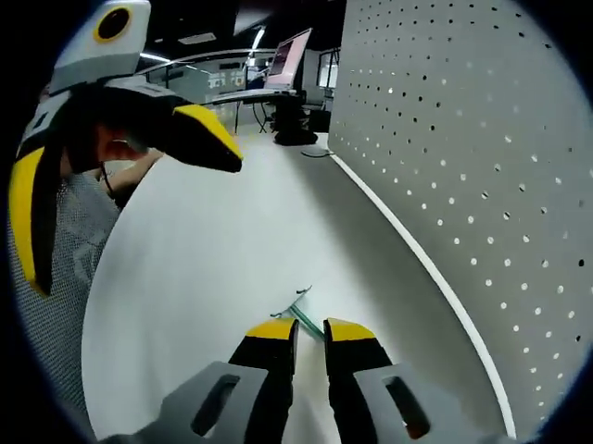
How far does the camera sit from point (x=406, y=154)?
~186 millimeters
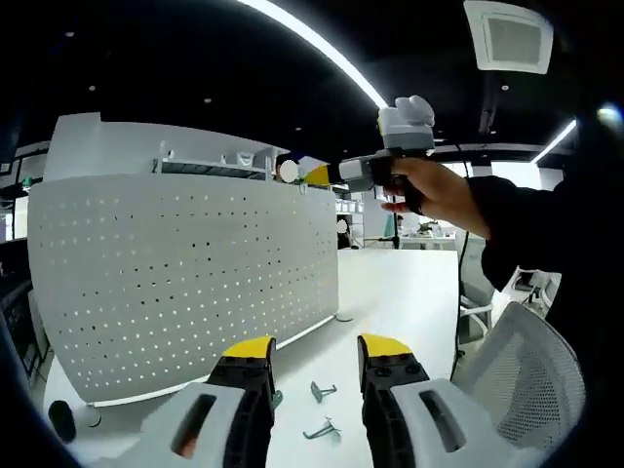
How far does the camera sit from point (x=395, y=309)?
~601 millimeters
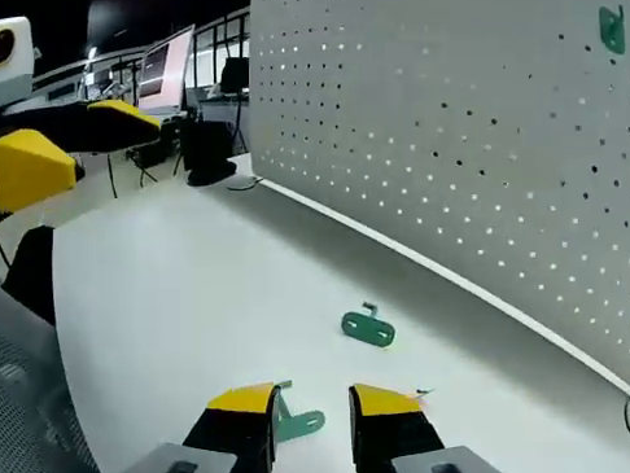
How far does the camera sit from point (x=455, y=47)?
~181 millimeters
